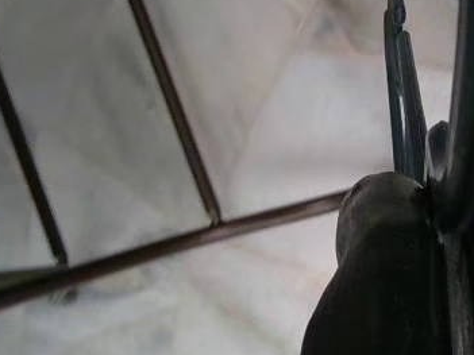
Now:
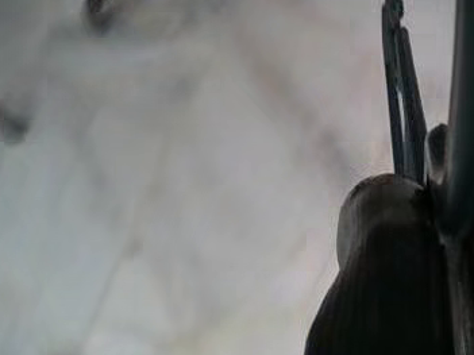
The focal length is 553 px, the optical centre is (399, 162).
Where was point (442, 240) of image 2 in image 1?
on the gripper
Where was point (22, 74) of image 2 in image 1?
[13, 352]
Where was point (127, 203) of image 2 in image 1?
out of view
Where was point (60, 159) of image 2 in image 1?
out of view
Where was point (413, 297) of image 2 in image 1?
on the gripper
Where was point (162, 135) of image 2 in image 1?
out of view
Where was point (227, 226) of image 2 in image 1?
out of view
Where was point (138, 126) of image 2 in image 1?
out of view
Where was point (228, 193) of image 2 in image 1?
out of view
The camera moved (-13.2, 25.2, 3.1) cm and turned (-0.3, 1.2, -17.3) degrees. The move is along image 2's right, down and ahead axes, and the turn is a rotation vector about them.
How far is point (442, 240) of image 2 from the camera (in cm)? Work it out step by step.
In image 1: it moves with the camera, so can't triangulate
Depth by eye ≈ 7.4 cm
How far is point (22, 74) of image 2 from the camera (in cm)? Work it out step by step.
In image 1: (13, 352)
Lens distortion: too large to triangulate
Depth by eye ≈ 89.6 cm
